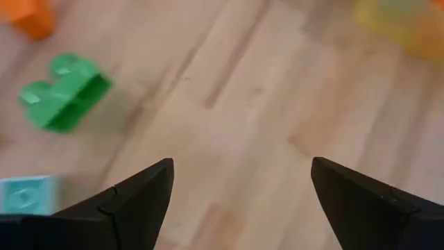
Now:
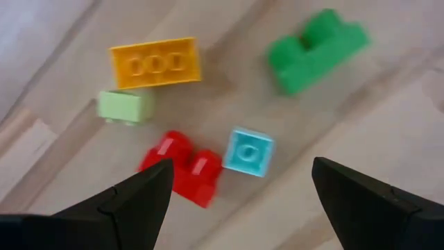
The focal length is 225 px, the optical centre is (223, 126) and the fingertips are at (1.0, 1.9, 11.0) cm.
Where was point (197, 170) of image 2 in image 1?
out of view
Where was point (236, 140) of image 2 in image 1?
[4, 190]
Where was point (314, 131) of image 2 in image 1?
[106, 154]
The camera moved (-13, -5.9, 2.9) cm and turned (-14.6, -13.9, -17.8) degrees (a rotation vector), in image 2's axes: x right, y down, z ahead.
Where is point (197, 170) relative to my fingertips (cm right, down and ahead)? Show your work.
In image 1: out of view, so can't triangulate
Depth by eye ≈ 18.0 cm
Right of the camera = (x - centre x) · depth / focal length = (197 - 223) · 18.0 / 225 = -2.1 cm
Down from the camera = (y - centre y) · depth / focal length = (170 - 126) · 18.0 / 225 = 3.5 cm
Offset = (right, down, depth) - fingertips = (-2.1, 3.5, 18.0) - (1.0, 1.9, 11.0) = (-3.1, 1.6, 7.0) cm
Is that point where the fingertips would close? no
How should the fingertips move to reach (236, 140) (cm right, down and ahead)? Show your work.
In image 1: (4, 190)
Lens distortion: small
With the camera's turn undone = (4, 190) rotated by (14.6, 13.9, 17.8) degrees = (92, 76)
Parallax in x = 92 - 236 = -144 px
Pixels from centre = 92 - 223 = -131 px
Depth = (focal length · move right - pixels from centre · move ahead) / parallax = (225 · (-13) - (-131) · 2.9) / (-144) = (-2925 - (-379.9)) / (-144) = -2545.1 / (-144) = 17.7 cm
Right of the camera = (x - centre x) · depth / focal length = (236 - 223) · 17.7 / 225 = 1.0 cm
Down from the camera = (y - centre y) · depth / focal length = (140 - 126) · 17.7 / 225 = 1.1 cm
Offset = (right, down, depth) - fingertips = (1.0, 1.1, 17.7) - (1.0, 1.9, 11.0) = (0.0, -0.8, 6.7) cm
Is that point where the fingertips would close? no
